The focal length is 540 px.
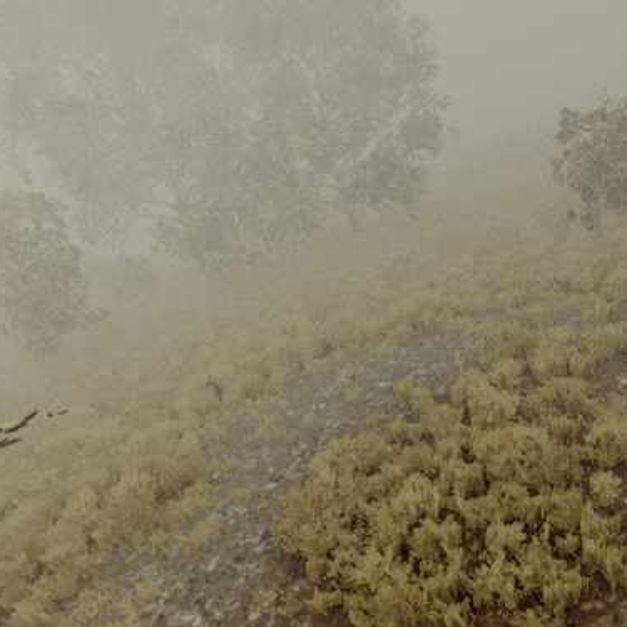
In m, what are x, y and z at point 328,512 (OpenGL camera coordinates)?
(0.21, -2.63, -6.77)

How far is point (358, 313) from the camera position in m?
13.7

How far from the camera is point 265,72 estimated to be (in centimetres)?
2580

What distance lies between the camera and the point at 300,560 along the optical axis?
652cm

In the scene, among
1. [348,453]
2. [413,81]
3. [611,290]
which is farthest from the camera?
[413,81]

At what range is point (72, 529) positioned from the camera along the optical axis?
853cm

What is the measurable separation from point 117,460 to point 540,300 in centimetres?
989

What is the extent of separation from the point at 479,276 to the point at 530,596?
429 inches

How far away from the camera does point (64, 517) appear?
8805 mm

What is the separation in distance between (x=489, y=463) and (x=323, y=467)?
2286 mm

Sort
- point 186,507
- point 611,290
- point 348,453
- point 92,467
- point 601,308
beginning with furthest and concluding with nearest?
point 611,290
point 601,308
point 92,467
point 186,507
point 348,453

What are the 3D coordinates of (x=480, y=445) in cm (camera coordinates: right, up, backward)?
(225, -177, -675)

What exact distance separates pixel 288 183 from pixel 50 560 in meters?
17.9

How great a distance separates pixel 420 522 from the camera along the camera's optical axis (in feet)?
19.7

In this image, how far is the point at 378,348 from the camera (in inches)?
500

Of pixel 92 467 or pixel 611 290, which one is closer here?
pixel 92 467

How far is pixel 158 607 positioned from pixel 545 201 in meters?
19.3

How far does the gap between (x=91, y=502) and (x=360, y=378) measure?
5.50 m

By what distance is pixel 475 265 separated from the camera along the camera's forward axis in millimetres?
15412

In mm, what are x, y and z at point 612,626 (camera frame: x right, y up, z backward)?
(2746, -2863, -4188)

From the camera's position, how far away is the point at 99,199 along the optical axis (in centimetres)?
2802

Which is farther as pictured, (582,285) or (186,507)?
(582,285)

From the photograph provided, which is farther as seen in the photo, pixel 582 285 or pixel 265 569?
pixel 582 285
